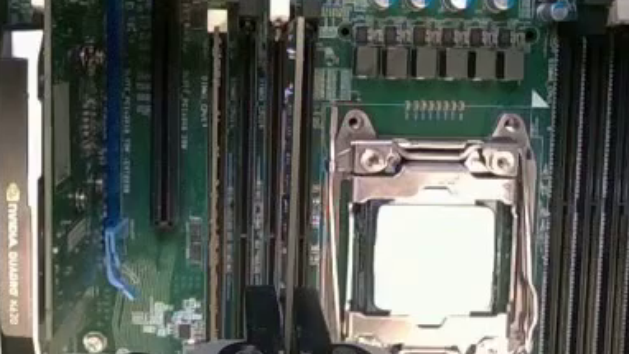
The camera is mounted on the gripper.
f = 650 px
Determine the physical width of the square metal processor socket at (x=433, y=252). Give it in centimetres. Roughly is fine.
About 4 centimeters.
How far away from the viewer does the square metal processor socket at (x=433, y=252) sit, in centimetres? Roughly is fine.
About 23 centimeters.
